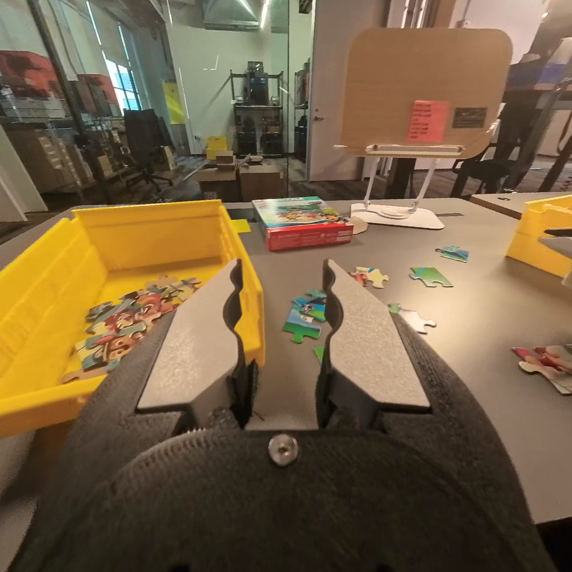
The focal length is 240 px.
Q1. Which one's further back, the grey table at (464, 309) or the white stand at (424, 86)?
A1. The white stand is further away.

Q2. is the yellow bin at (93, 241) further away than 15 centimeters from cam
(yes/no)
A2. yes

Q3. What is the depth value of the red puzzle box at (303, 225)?
A3. Roughly 48 centimeters.

Q4. Which is further into the scene, the spot at pixel (373, 25) or the spot at pixel (267, 134)?
A4. That would be the spot at pixel (267, 134).

